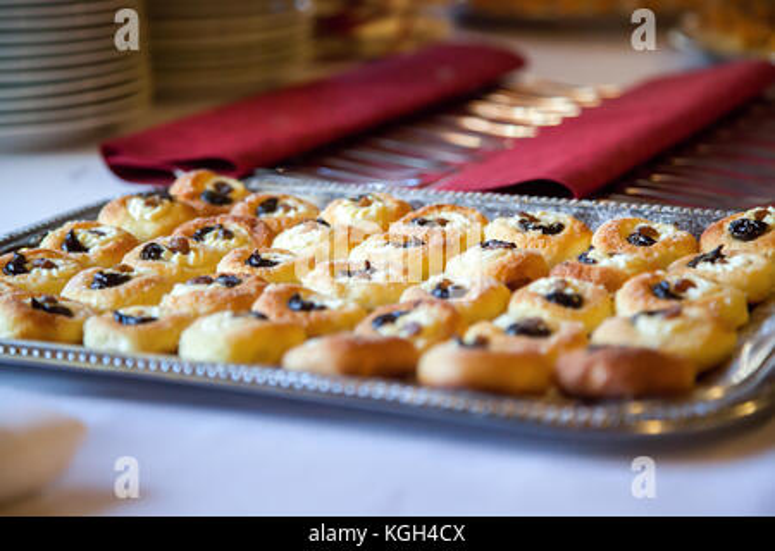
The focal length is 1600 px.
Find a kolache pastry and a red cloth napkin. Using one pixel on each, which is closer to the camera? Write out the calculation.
Kolache pastry: at (672, 334), depth ≈ 63.3 cm
Red cloth napkin: at (305, 112), depth ≈ 108.8 cm
Comparison: 63.3 < 108.8
Answer: kolache pastry
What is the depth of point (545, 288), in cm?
68.8
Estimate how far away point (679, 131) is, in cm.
100.3
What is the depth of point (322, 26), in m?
1.413
